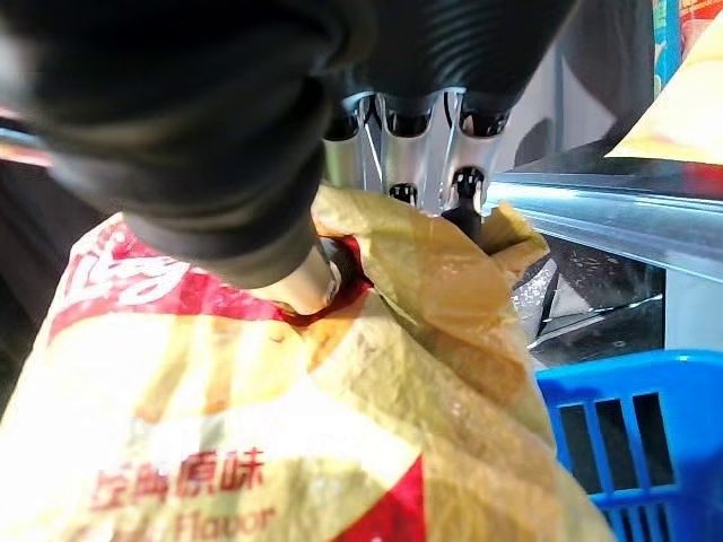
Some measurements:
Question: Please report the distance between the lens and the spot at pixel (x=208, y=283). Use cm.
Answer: 11.0

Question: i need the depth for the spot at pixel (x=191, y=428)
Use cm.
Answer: 9.0

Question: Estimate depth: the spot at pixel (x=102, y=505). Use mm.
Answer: 80

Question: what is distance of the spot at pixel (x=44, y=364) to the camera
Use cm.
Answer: 10.6

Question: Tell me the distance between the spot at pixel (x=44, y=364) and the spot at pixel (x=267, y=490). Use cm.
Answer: 7.9

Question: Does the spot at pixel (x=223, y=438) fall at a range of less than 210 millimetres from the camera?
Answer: Yes

